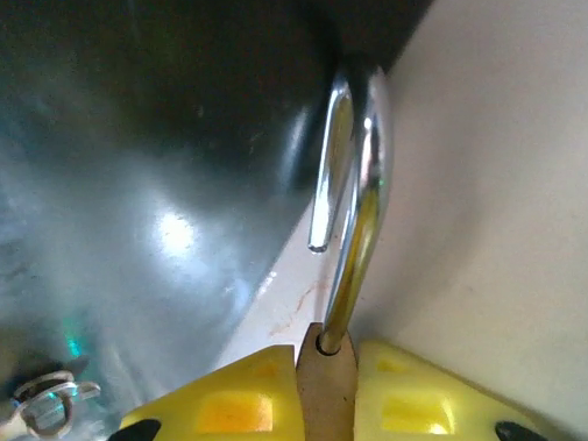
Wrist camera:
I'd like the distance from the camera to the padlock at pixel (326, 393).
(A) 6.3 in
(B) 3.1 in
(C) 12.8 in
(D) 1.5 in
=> (B)
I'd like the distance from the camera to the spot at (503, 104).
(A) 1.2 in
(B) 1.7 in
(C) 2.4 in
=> (C)
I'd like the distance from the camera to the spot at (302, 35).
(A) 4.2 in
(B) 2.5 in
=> (B)
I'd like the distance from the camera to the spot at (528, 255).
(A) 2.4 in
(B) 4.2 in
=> (A)
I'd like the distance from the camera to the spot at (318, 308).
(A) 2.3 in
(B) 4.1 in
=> (B)
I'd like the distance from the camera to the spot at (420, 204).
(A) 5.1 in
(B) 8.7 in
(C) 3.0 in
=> (C)
